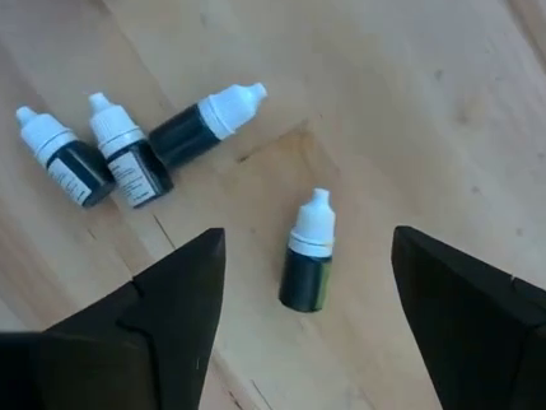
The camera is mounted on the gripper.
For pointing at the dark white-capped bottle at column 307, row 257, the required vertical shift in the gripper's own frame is down.
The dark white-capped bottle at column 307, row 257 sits 2.1 inches from the gripper's fingertips.
